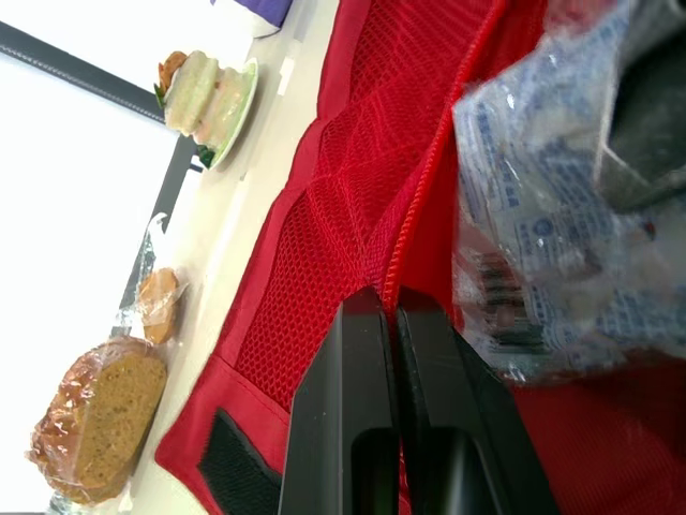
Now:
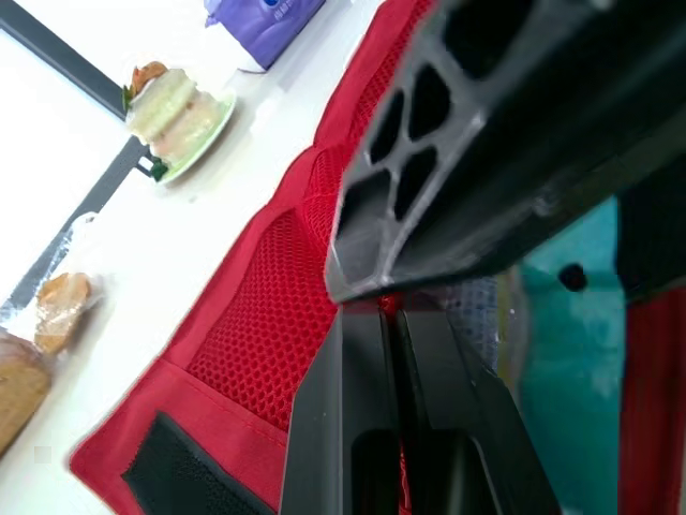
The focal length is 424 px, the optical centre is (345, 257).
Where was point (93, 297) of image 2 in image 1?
[181, 286]
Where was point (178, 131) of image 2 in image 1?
[213, 113]
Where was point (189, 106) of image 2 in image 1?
[217, 86]
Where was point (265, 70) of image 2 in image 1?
[278, 27]
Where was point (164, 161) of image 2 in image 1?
[209, 146]
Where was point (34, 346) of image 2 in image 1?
[144, 339]
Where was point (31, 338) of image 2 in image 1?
[140, 333]
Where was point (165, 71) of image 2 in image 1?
[186, 58]
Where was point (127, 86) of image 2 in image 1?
[156, 84]
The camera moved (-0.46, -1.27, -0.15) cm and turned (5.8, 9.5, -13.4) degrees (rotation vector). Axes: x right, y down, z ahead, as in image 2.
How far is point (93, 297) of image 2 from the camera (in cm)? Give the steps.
In image 1: (181, 286)
Lens distortion: small
Corrected for the turn = (181, 286) rotated by (-5.8, -9.5, 13.4) degrees = (85, 282)
Disparity in y = 282 - 297 = -15 px
Pixels from centre = 282 - 257 = 25 px
Depth = (focal length * move down - pixels from centre * move ahead) / disparity = (424 * (-1.27) - 25 * (-0.15)) / (-15) = (-538.48 - (-3.75)) / (-15) = -534.73 / (-15) = 35.6 cm
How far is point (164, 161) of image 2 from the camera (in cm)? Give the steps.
In image 1: (209, 146)
Lens distortion: small
Corrected for the turn = (209, 146) rotated by (-5.8, -9.5, 13.4) degrees = (158, 147)
Disparity in y = 147 - 161 = -14 px
Pixels from centre = 147 - 257 = -110 px
Depth = (focal length * move down - pixels from centre * move ahead) / disparity = (424 * (-1.27) - (-110) * (-0.15)) / (-14) = (-538.48 - 16.5) / (-14) = -554.98 / (-14) = 39.6 cm
